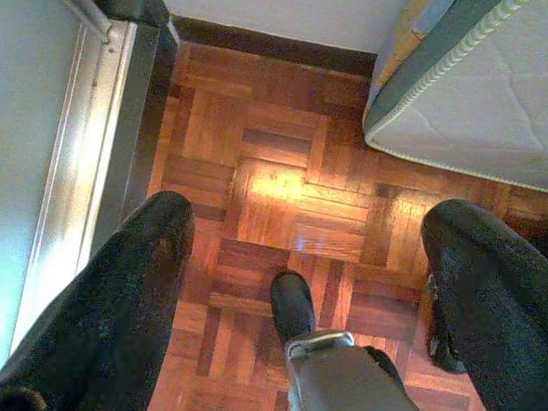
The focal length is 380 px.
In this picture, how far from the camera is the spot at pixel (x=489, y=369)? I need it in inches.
3 in

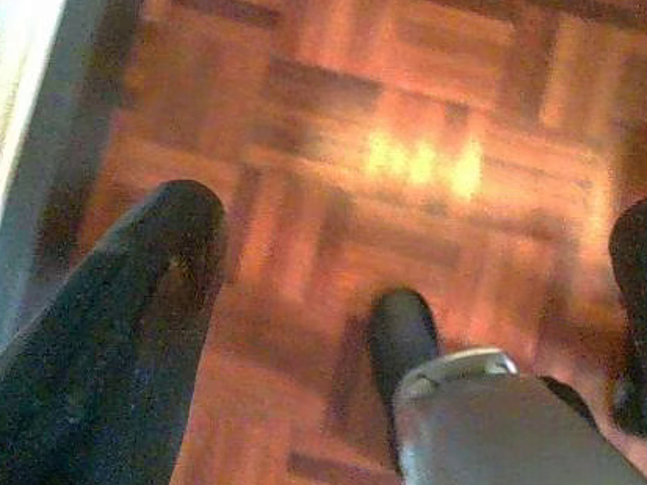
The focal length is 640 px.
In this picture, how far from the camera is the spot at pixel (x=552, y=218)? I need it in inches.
25 in

